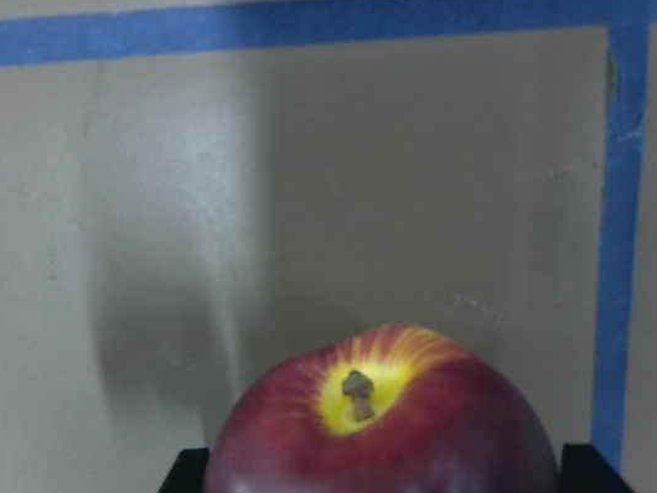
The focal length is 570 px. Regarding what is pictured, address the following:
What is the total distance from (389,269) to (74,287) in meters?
0.08

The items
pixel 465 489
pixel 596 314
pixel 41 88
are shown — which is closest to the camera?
pixel 465 489

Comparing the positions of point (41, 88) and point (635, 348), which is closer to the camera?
point (41, 88)

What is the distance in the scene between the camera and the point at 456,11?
136 mm

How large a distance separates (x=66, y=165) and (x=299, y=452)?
88mm

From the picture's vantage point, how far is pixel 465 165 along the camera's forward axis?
14.5 cm

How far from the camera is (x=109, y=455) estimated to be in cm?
16.2

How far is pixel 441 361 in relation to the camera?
5.52 inches

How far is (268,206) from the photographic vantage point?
0.477 feet

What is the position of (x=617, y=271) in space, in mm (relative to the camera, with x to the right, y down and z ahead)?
(79, 7, 155)

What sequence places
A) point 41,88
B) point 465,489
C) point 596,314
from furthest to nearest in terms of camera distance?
1. point 596,314
2. point 41,88
3. point 465,489

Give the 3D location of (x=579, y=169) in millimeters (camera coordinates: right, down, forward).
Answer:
(64, -20, 146)

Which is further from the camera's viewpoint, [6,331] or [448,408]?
[6,331]

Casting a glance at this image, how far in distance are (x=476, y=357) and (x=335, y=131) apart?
67mm

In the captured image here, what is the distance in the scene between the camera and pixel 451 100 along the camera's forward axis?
140 millimetres

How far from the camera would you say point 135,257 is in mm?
147

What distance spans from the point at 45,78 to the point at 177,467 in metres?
0.10

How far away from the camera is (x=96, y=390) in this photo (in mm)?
157

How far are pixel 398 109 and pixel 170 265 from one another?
0.230 feet

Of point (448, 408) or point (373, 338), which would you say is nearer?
point (448, 408)

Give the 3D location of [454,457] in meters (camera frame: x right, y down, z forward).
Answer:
(0.026, 0.044, 0.118)

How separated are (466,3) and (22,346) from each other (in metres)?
0.14

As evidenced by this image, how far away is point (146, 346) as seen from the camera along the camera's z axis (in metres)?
0.15
